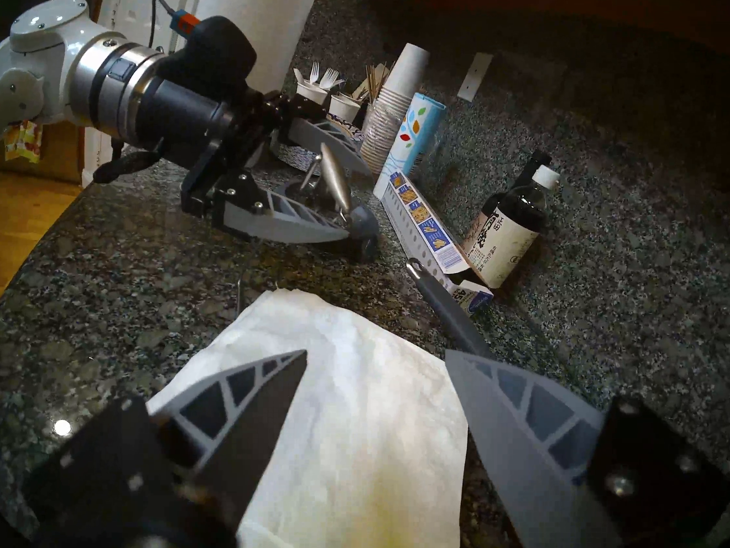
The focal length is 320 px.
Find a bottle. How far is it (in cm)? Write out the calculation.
Position in the image: (517, 221)
Edges: (493, 210), (535, 238)
Apparent size = sqrt((535 - 493)^2 + (238 - 210)^2) = 50 px
True size ≈ 6.5 cm
Depth = focal length * true size / apparent size = 320 * 6.5 / 50 = 41.6 cm
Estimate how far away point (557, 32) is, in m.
0.482
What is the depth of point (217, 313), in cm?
26.9
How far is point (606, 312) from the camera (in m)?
0.377
